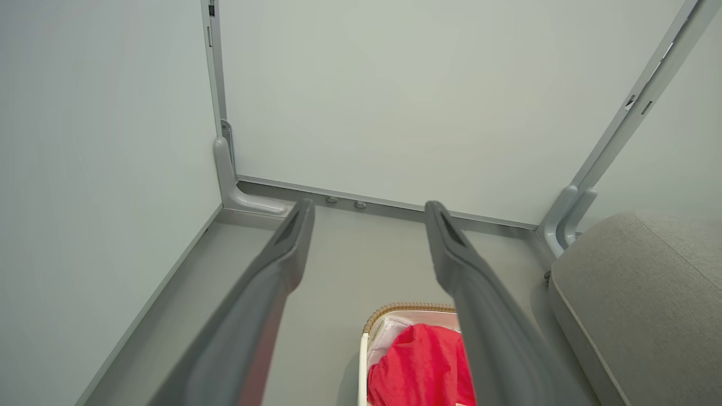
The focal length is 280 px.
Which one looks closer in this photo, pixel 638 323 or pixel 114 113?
pixel 114 113

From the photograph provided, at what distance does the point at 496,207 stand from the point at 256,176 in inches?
29.09

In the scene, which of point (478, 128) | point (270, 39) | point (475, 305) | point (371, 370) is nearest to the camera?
point (475, 305)

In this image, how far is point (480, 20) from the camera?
562 mm

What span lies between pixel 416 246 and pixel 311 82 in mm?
532

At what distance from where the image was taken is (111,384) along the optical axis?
42.7 centimetres

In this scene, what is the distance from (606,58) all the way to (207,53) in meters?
0.857

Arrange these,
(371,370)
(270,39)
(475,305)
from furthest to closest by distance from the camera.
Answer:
(270,39)
(371,370)
(475,305)

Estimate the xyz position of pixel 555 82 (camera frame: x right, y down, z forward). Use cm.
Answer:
(45.2, -30.9, 62.5)

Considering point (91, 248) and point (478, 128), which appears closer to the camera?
point (91, 248)

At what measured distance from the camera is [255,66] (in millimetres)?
636

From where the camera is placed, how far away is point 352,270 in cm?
71.3

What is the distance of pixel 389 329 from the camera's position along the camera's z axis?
47.1 cm

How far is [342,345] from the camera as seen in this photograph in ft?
1.826

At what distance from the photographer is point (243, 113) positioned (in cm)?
70.3

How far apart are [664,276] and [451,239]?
570 mm

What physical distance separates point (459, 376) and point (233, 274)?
0.523m

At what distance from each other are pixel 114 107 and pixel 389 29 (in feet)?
1.708

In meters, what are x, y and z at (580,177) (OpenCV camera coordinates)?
(0.626, -0.103, 0.768)

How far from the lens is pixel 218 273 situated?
2.098 ft

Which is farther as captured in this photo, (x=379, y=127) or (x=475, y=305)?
(x=379, y=127)

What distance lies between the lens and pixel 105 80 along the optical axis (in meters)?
0.305

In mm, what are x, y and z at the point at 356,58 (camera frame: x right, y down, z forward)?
(-13, -353, 617)
